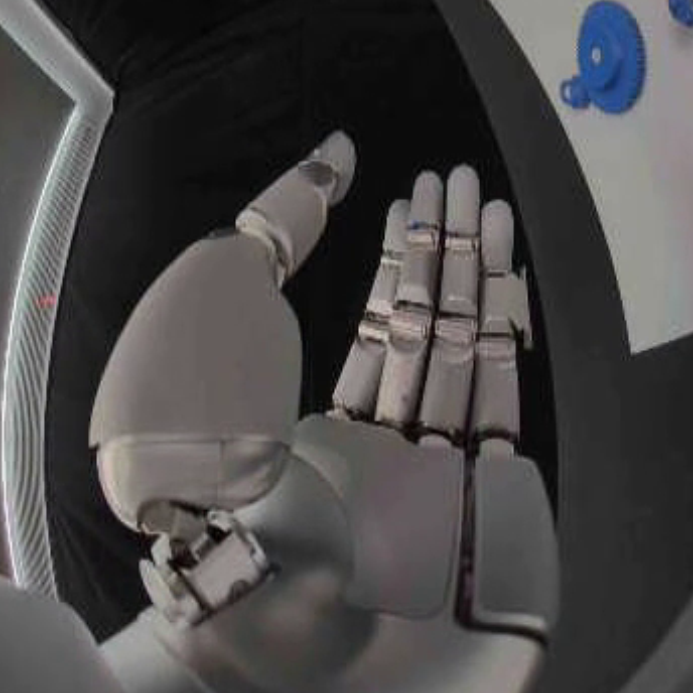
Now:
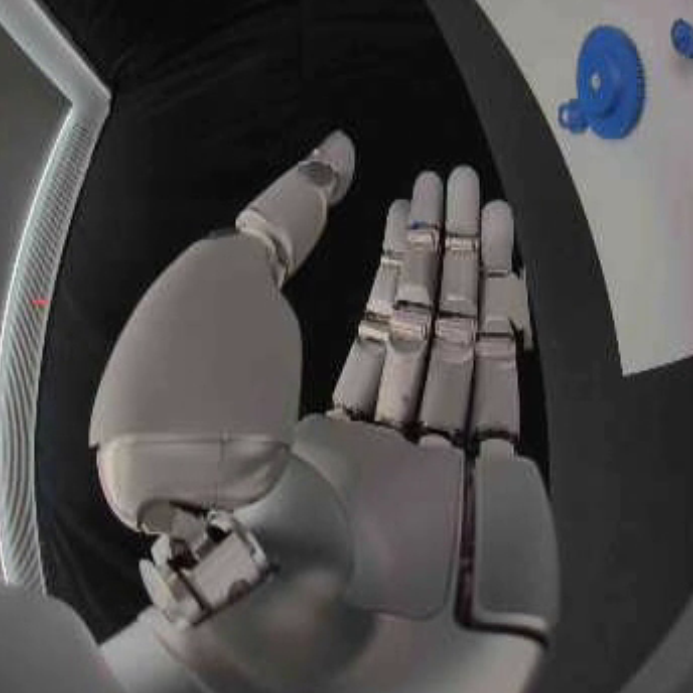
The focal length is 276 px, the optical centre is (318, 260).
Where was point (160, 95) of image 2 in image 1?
[162, 93]
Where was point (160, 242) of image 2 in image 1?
[165, 238]
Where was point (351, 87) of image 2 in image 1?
[353, 78]
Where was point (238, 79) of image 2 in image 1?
[240, 74]
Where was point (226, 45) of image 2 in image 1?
[227, 40]
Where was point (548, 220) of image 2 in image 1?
[553, 200]
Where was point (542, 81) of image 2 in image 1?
[544, 60]
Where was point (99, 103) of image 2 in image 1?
[102, 102]
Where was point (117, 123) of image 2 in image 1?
[121, 122]
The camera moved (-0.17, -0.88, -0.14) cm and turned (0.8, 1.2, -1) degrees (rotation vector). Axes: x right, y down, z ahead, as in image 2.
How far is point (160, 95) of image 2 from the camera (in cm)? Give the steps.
In image 1: (162, 93)
Lens distortion: too large to triangulate
Depth by eye ≈ 111.3 cm
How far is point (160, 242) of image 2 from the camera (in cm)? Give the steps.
In image 1: (165, 238)
Lens distortion: too large to triangulate
Depth by eye ≈ 83.8 cm
